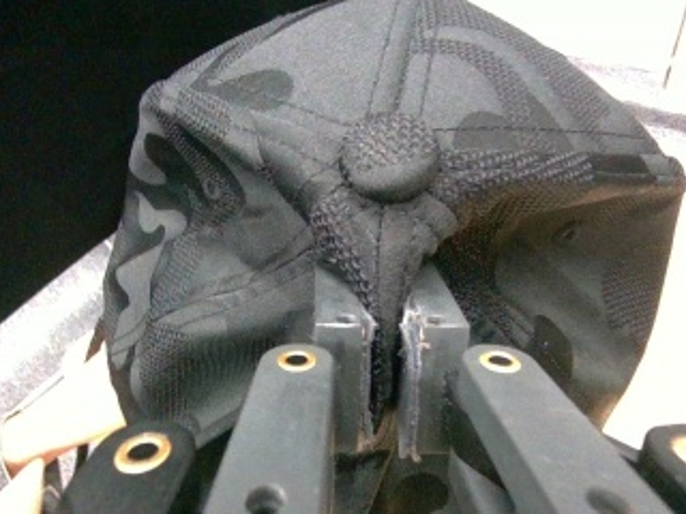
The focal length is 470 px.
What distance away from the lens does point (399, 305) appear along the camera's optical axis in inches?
3.76

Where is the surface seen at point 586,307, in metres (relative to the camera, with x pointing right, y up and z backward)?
(0.073, -0.015, -0.142)

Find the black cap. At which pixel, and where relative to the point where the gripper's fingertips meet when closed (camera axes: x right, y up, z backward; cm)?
(391,161), offset (0.4, 2.6, 1.8)

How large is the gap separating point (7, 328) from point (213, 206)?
4.886 ft

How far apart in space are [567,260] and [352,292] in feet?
0.247

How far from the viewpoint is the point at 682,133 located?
130.0 centimetres

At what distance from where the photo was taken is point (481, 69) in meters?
0.116

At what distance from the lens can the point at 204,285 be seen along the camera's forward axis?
0.426 feet

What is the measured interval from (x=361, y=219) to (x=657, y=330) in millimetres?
370

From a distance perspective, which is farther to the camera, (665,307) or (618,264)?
(665,307)

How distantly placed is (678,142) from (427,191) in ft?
4.974

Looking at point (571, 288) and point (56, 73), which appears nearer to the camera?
point (571, 288)

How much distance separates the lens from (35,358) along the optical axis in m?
1.195

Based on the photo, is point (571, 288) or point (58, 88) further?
point (58, 88)

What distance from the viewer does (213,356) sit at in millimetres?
117

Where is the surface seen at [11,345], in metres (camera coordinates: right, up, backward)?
(-0.909, -0.244, -1.242)

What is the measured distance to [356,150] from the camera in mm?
96

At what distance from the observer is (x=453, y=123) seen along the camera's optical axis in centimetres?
10.5
